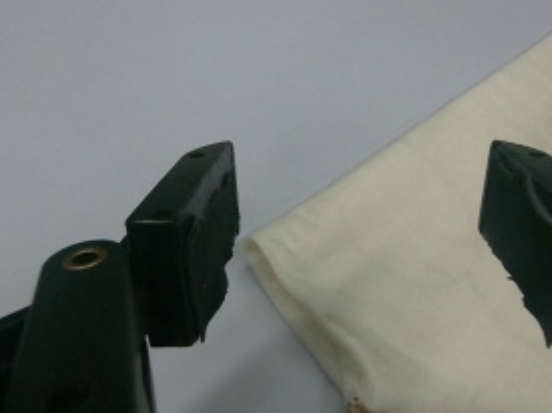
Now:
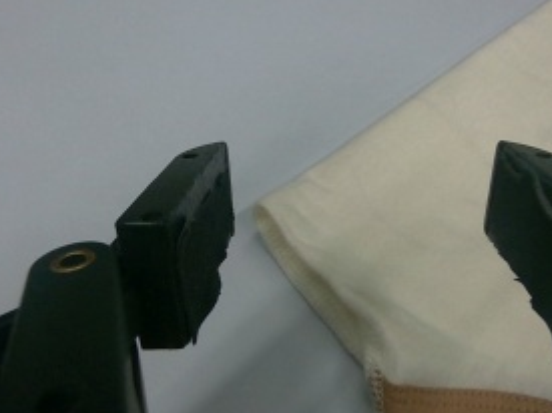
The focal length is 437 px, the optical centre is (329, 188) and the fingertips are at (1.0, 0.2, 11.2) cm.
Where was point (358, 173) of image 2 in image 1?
[344, 210]
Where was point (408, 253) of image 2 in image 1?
[388, 286]
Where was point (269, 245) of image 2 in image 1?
[259, 276]
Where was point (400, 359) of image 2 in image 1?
[377, 388]
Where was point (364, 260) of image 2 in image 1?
[347, 292]
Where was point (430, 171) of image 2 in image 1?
[411, 209]
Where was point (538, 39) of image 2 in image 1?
[516, 86]
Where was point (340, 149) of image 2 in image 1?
[327, 187]
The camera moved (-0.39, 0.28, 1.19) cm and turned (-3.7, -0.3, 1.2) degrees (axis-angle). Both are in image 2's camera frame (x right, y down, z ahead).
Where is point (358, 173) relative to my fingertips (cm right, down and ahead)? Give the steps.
Match in image 1: (344, 210)
Lens distortion: small, but there's too little parallax to triangulate reliably
Estimated depth ≈ 16.3 cm
Right of the camera = (x - centre x) * depth / focal length = (358 - 329) * 16.3 / 437 = 1.1 cm
Down from the camera = (y - centre y) * depth / focal length = (173 - 188) * 16.3 / 437 = -0.6 cm
Offset = (right, down, depth) - fingertips = (1.1, -0.6, 16.3) - (1.0, 0.2, 11.2) = (0.1, -0.8, 5.1) cm
If I closed now, would that point be between the fingertips? no
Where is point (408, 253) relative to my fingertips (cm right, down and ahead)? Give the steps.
Match in image 1: (388, 286)
Lens distortion: small
Without the rotation = (388, 286) rotated by (3.7, 0.3, -1.2) degrees = (391, 256)
Parallax in x = 391 - 408 = -17 px
Pixels from centre = 391 - 329 = 62 px
Depth = (focal length * move right - pixels from centre * move ahead) / parallax = (437 * (-0.39) - 62 * 1.19) / (-17) = (-170.43 - 73.78) / (-17) = -244.21 / (-17) = 14.4 cm
Right of the camera = (x - centre x) * depth / focal length = (408 - 329) * 14.4 / 437 = 2.6 cm
Down from the camera = (y - centre y) * depth / focal length = (253 - 188) * 14.4 / 437 = 2.1 cm
Offset = (right, down, depth) - fingertips = (2.6, 2.1, 14.4) - (1.0, 0.2, 11.2) = (1.6, 1.9, 3.2) cm
If I closed now, would that point be between the fingertips? no
